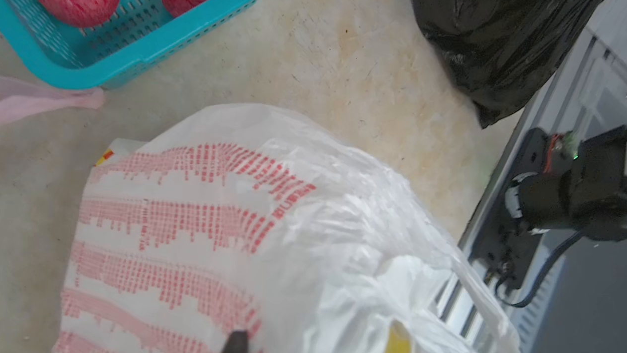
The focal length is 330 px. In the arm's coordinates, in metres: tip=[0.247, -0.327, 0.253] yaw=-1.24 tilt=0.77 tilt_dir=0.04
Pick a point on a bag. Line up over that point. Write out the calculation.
Bag: pixel (199, 222)
Going straight down, the gripper lands at: (271, 336)
Error right in the picture ~ -0.019 m
Error up in the picture ~ 0.031 m
Picture right, in the arm's axes = (cos(yaw), sin(yaw)) = (cos(-1.24), sin(-1.24)) = (0.325, -0.946)
Picture up, in the arm's axes = (-sin(yaw), cos(yaw)) = (0.946, 0.325)
Move = error right * picture right + error up * picture up = -0.019 * (0.325, -0.946) + 0.031 * (0.946, 0.325) = (0.023, 0.028) m
Target = tip + move = (0.247, -0.327) + (0.023, 0.028) = (0.270, -0.299) m
Distance to move = sqrt(0.023**2 + 0.028**2) = 0.036 m
Lined up to begin with (within 0.02 m)? 0.036 >= 0.02, so no
